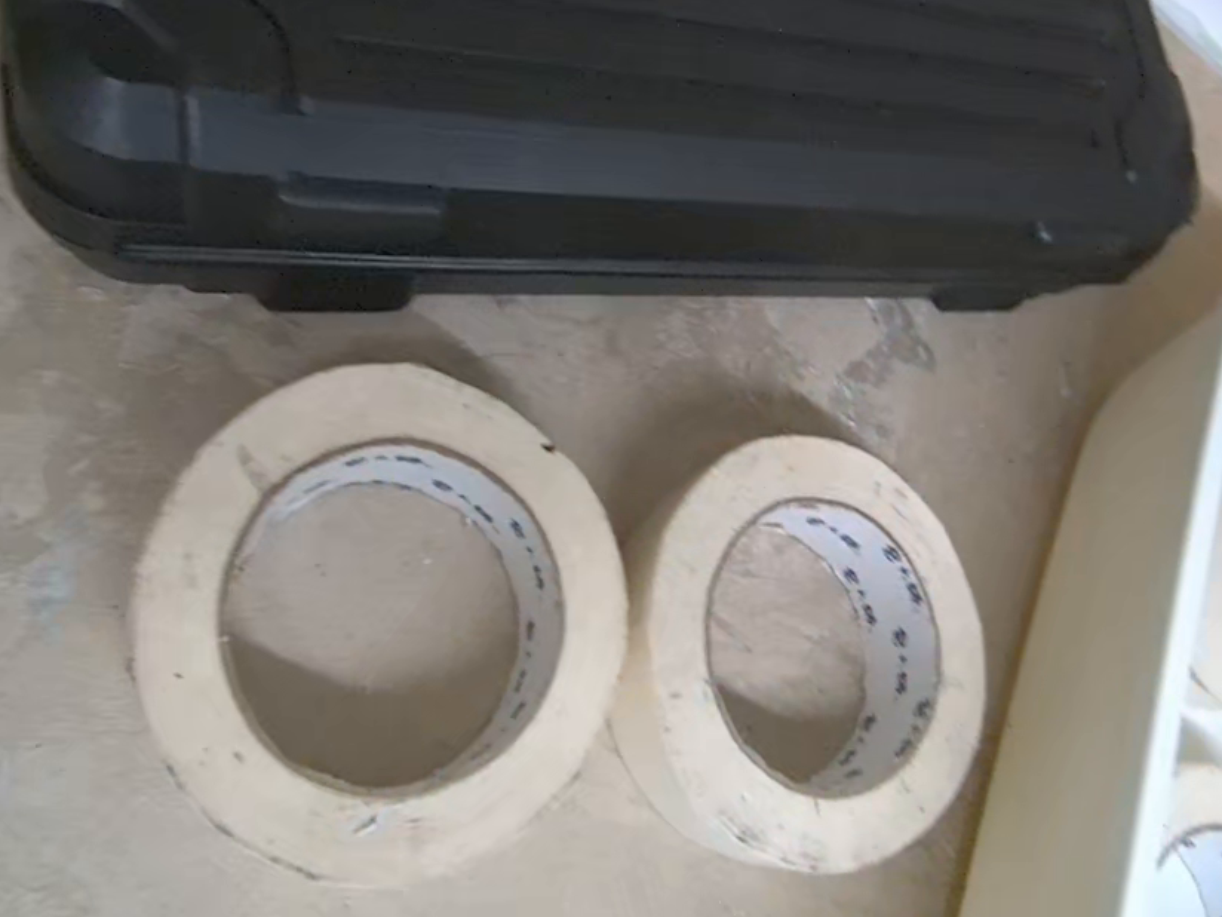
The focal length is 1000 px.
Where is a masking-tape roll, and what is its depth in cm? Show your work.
Pixel: (384, 422)
Edge pixels: (201, 451), (549, 800)
Apparent size = sqrt((549 - 201)^2 + (800 - 451)^2) = 493 px
Actual size ≈ 11.1 cm
Distance = focal length * actual size / apparent size = 1000 * 11.1 / 493 = 22.5 cm
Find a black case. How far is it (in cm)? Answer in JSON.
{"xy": [433, 25], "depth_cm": 23.4}
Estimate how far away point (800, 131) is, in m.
0.277
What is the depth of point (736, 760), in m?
0.266
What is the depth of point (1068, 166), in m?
0.323
